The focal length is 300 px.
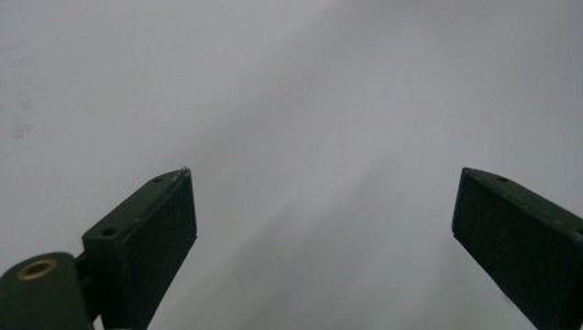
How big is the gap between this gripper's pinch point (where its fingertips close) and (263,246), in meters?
0.04

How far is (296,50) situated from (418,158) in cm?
10.5

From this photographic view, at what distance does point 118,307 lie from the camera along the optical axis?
63mm

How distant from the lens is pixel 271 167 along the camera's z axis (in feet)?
0.50

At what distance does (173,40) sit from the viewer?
0.692 ft

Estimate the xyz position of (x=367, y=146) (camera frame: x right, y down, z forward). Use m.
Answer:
(0.039, -0.010, 0.154)

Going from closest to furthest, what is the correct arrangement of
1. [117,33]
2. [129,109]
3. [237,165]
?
[237,165] < [129,109] < [117,33]

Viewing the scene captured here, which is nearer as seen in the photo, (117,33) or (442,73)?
(442,73)

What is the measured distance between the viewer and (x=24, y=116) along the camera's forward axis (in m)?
0.19

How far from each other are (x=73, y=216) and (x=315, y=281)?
125 mm

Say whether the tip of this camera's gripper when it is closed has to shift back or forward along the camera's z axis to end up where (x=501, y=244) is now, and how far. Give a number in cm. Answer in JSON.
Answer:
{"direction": "back", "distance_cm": 3.6}

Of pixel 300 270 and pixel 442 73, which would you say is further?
pixel 442 73

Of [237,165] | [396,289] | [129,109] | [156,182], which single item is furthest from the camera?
[129,109]

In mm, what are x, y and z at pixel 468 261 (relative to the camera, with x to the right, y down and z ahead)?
(73, 40, 123)

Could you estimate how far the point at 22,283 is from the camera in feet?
0.18

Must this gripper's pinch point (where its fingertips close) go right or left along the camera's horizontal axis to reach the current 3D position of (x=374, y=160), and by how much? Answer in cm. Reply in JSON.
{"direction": "right", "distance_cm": 3.2}

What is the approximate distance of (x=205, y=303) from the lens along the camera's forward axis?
124 mm

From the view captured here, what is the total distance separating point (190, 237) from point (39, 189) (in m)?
0.12

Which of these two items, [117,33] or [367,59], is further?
[117,33]

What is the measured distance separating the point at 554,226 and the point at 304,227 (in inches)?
3.56

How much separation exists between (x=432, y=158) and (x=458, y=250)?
0.04 metres

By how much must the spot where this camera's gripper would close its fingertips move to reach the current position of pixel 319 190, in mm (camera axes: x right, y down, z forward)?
(4, 5, 31)

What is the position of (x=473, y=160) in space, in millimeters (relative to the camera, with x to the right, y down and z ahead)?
(89, -2, 145)

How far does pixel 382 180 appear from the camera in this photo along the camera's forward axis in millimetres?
144

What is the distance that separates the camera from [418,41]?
0.19 metres

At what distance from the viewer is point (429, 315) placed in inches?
4.52

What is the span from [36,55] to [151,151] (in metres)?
0.14
